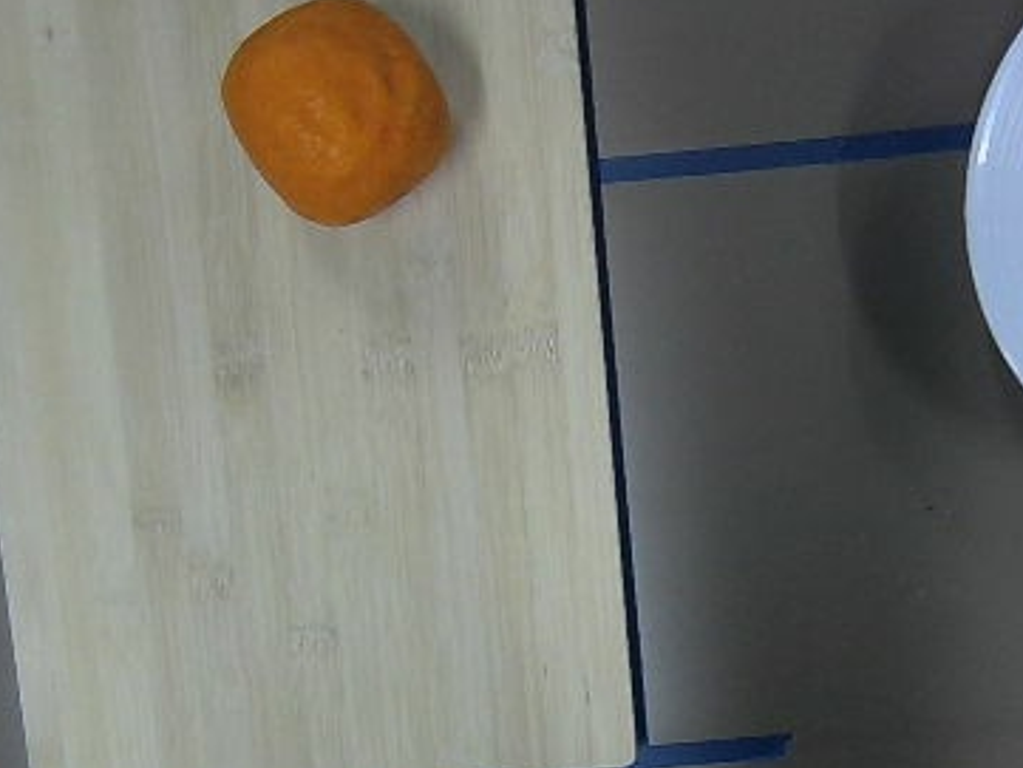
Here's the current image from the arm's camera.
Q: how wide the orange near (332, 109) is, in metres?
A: approx. 0.070 m
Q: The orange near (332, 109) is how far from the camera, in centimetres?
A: approx. 42.8 cm
